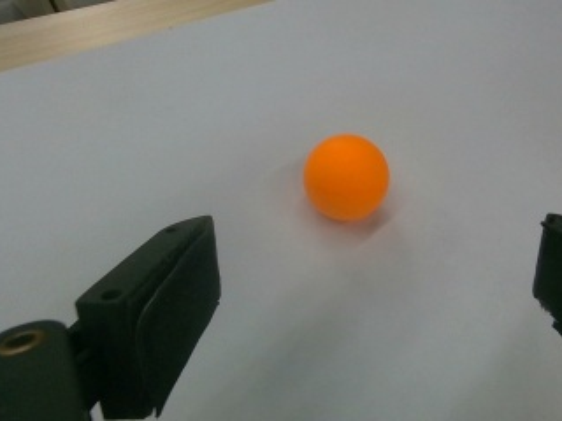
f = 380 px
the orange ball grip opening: 4 cm
